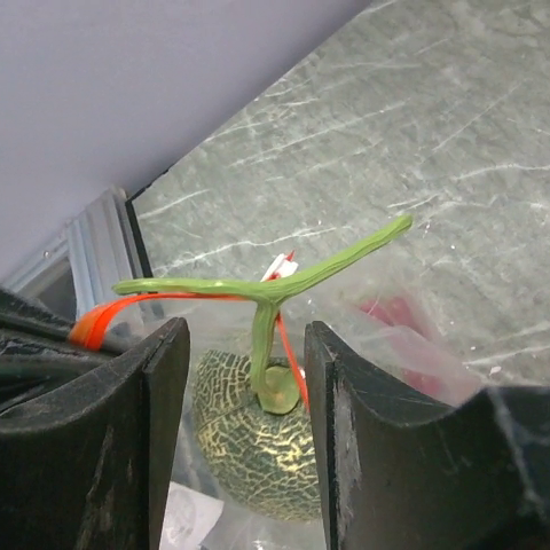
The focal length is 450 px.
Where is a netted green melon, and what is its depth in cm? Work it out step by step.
Location: (259, 453)
Opposite edges: (243, 355), (264, 515)
Size in pixels = √((264 − 243)² + (515 − 355)²) = 161 px
Physical size ≈ 7.6 cm
Distance from the camera = focal length × physical size ÷ size in pixels = 450 × 7.6 ÷ 161 = 21.2 cm
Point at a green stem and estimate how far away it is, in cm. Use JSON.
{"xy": [269, 295], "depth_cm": 16.3}
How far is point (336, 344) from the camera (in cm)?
11.6
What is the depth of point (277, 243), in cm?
43.2
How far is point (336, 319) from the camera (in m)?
0.377
